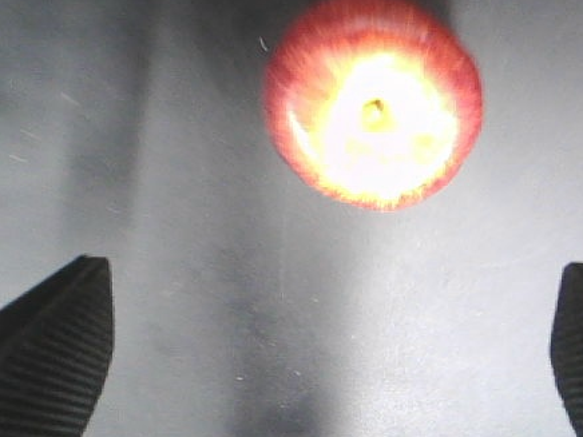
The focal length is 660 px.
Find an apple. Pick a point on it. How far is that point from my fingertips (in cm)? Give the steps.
Where the fingertips would meet: at (346, 308), depth ≈ 12.0 cm
Apple: at (375, 96), depth ≈ 20.9 cm
Forward = object depth - fingertip depth = 20.9 - 12.0 = 8.9 cm
Right of the fingertips ≈ 0.9 cm
Down from the fingertips ≈ -4.5 cm
Distance = √(forward² + right² + down²) = √(8.9² + 0.9² + (-4.5)²) = 10.0 cm
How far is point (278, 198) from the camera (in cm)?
28.9
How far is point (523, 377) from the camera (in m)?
0.305
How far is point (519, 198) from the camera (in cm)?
28.9
